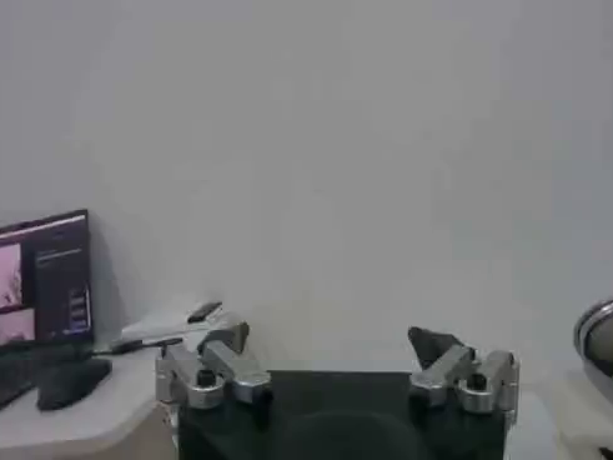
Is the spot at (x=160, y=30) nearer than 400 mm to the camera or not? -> No.
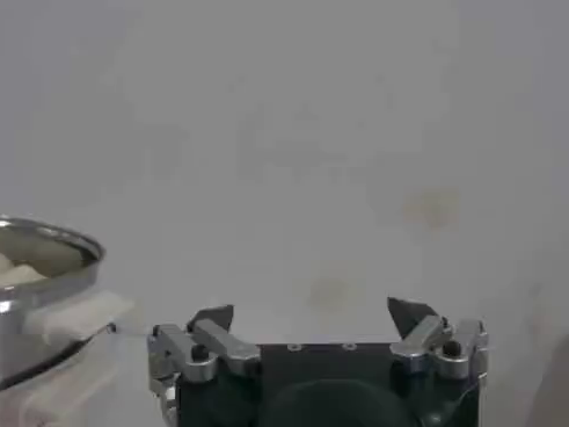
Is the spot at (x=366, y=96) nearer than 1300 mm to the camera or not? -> Yes.
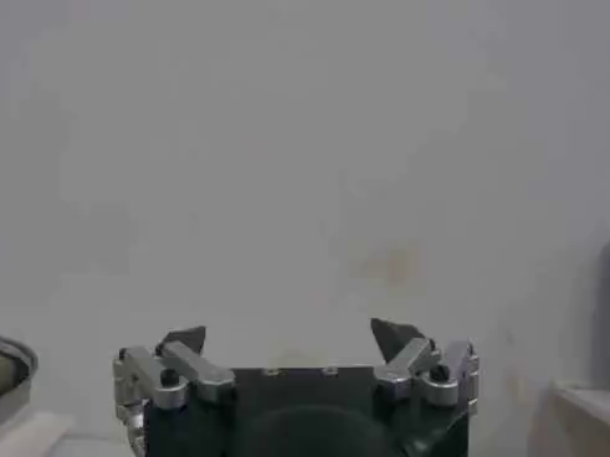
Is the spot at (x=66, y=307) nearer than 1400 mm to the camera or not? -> Yes.
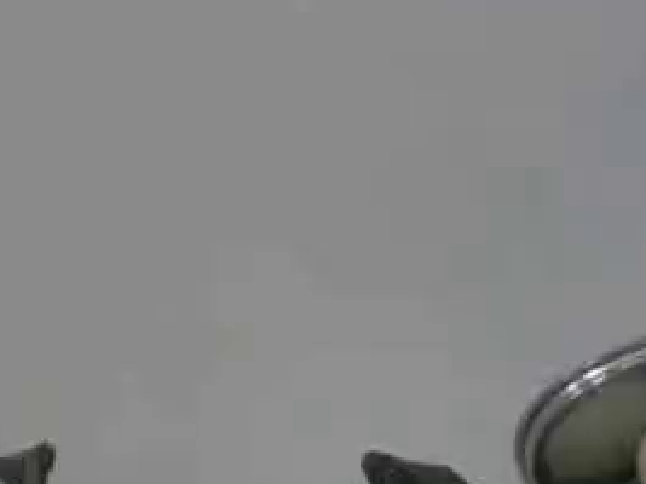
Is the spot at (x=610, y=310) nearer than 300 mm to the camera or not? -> No.
